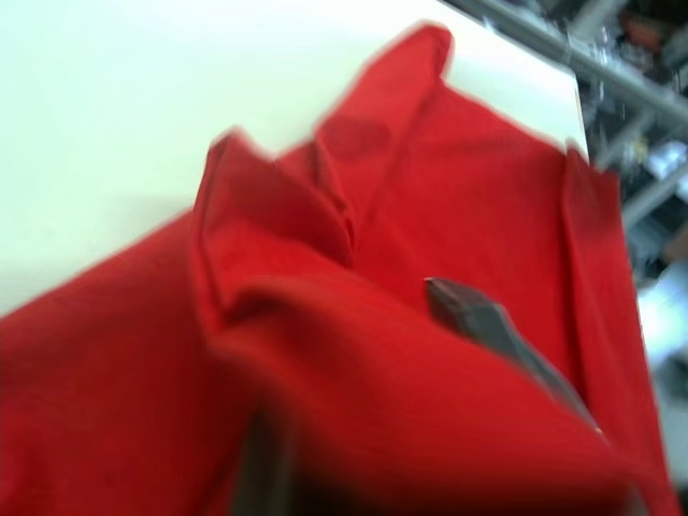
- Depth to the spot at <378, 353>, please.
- 0.075 metres.
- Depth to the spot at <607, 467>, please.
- 0.056 metres.
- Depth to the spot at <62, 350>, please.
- 0.117 metres.
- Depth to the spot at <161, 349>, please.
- 0.128 metres.
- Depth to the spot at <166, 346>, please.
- 0.128 metres.
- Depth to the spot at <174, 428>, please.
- 0.119 metres.
